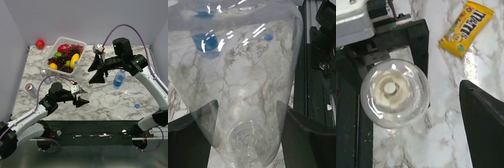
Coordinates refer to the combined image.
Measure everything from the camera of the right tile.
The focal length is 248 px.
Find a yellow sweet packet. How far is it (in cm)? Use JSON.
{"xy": [466, 28], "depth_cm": 51.7}
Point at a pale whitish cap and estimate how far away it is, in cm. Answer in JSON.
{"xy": [389, 87], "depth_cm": 18.7}
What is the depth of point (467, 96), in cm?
12.9
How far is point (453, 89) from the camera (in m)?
0.500
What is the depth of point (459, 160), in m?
0.451
